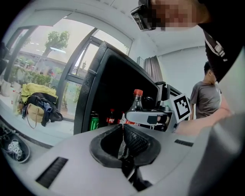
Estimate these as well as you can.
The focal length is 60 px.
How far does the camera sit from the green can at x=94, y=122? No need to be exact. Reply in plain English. Roughly 0.24 m.
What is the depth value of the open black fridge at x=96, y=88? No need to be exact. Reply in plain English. Somewhere near 0.13 m.
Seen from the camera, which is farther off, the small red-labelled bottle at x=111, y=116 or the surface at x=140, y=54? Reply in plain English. That's the surface at x=140, y=54.
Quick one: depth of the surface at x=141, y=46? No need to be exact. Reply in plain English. I'd say 1.06 m.
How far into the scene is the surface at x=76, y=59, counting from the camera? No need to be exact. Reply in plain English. That's 0.64 m.
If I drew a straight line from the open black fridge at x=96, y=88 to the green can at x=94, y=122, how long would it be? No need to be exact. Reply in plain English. Looks like 0.19 m.
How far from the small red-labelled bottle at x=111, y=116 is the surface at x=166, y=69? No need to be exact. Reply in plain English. Best guess: 1.87 m.
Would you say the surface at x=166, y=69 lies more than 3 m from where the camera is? no
